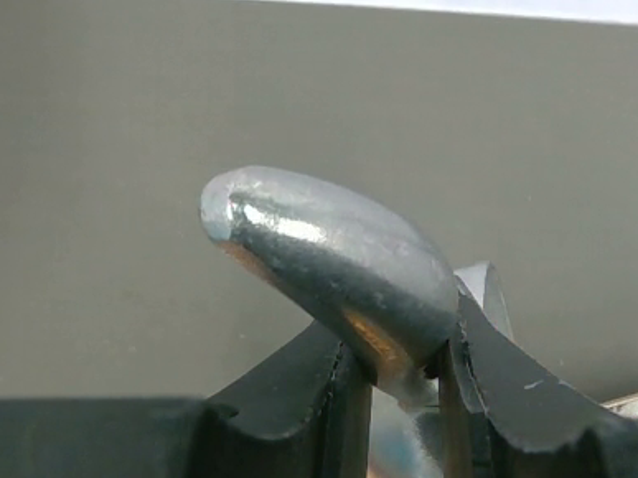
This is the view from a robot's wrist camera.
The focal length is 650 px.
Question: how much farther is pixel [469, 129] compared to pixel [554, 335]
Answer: 0.060 m

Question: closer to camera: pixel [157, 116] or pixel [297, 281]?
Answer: pixel [297, 281]

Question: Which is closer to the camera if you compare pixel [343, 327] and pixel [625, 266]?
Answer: pixel [343, 327]

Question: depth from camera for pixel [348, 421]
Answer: 0.082 m

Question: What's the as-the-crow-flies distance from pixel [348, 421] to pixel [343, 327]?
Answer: 0.017 m

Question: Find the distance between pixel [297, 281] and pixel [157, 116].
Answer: 0.368 m

